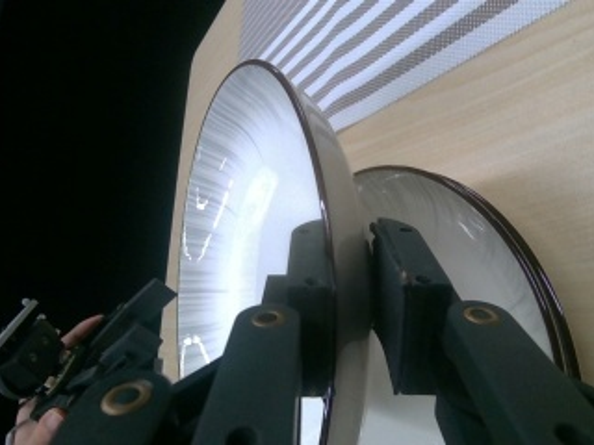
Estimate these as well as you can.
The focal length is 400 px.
Input: In terms of distance from the camera, by what margin does the surface at (166,212) exceed the surface at (411,275)?
(A) 37.4cm
(B) 136.0cm
(C) 88.5cm
(D) 57.6cm
Output: (B) 136.0cm
Input: which is deeper the white dark-edged plate at (247,203) or the surface at (505,152)
(A) the surface at (505,152)
(B) the white dark-edged plate at (247,203)
Output: (B) the white dark-edged plate at (247,203)
Input: quick check: the surface at (333,156) or the surface at (58,54) closer to cam?
(A) the surface at (333,156)
(B) the surface at (58,54)
Output: (A) the surface at (333,156)
Input: What's the depth to the surface at (54,52)?
(A) 24.7cm
(B) 43.1cm
(C) 131.7cm
(D) 75.3cm
Output: (C) 131.7cm
Input: At what distance from the camera does the surface at (190,50) appear?
(A) 72.1cm
(B) 308.3cm
(C) 149.1cm
Output: (C) 149.1cm
Input: I'm wondering how far the white dark-edged plate at (247,203) is from the surface at (54,52).
(A) 45.5cm
(B) 25.6cm
(C) 143.0cm
(D) 80.6cm
Output: (C) 143.0cm
